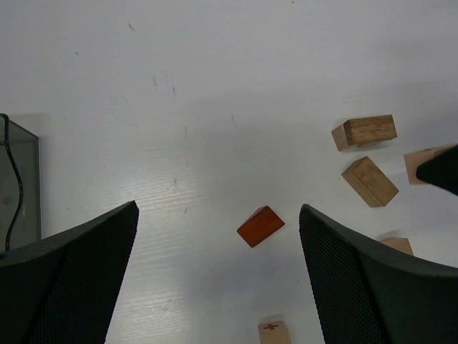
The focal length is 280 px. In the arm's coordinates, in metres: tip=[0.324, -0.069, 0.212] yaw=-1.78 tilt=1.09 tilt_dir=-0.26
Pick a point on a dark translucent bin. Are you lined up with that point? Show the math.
Dark translucent bin: pixel (15, 186)
Going straight down, the gripper lands at: (209, 222)
Error right in the image ≈ -0.232 m
Error up in the image ≈ 0.038 m
Image right, in the arm's axes = (cos(yaw), sin(yaw)) = (cos(-1.78), sin(-1.78)) = (-0.208, -0.978)
Image up, in the arm's axes = (-sin(yaw), cos(yaw)) = (0.978, -0.208)
Move = error right × image right + error up × image up = -0.232 × (-0.208, -0.978) + 0.038 × (0.978, -0.208) = (0.085, 0.219) m
New position = tip + move = (0.324, -0.069) + (0.085, 0.219) = (0.409, 0.150) m
Distance to move = √(0.085² + 0.219²) = 0.235 m
Lined up (within 0.02 m)? 0.235 ≥ 0.02, so no
